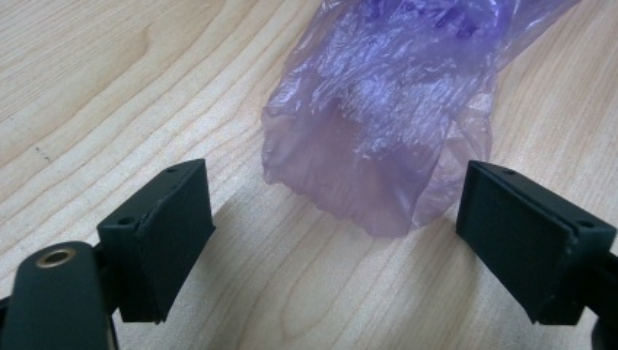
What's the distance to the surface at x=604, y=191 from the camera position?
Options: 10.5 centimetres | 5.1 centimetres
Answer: 10.5 centimetres
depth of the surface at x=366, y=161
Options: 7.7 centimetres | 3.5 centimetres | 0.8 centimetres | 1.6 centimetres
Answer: 7.7 centimetres
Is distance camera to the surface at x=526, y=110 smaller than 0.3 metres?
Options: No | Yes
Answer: Yes
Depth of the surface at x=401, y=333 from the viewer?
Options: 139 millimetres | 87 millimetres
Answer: 87 millimetres
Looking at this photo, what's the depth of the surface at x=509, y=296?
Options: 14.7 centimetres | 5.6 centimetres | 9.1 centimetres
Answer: 9.1 centimetres
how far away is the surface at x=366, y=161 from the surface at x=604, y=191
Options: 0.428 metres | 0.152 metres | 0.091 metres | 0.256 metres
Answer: 0.091 metres
